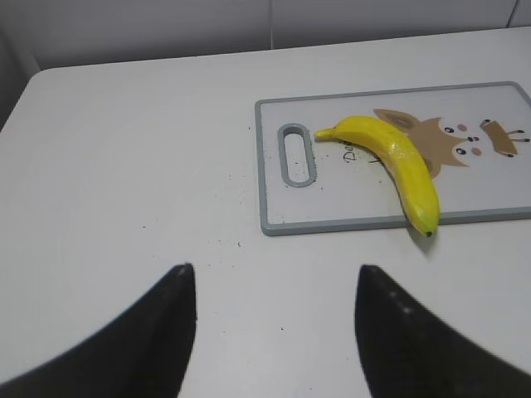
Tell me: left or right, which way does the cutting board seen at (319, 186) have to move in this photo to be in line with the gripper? left
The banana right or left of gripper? right
